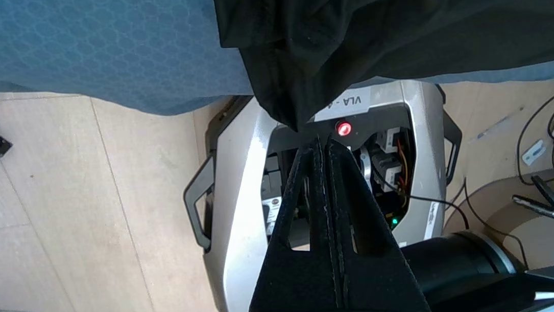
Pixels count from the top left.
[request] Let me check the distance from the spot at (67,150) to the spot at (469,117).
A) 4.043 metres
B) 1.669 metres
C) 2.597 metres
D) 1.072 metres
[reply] D) 1.072 metres
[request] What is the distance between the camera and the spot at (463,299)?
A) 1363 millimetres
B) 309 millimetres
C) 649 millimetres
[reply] B) 309 millimetres
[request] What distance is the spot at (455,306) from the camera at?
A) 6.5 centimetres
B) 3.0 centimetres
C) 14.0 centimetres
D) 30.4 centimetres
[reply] D) 30.4 centimetres
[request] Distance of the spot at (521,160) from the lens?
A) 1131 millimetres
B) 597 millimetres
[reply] A) 1131 millimetres
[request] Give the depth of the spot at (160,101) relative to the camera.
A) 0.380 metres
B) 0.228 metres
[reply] B) 0.228 metres
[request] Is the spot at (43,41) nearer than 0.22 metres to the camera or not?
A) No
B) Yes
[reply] B) Yes
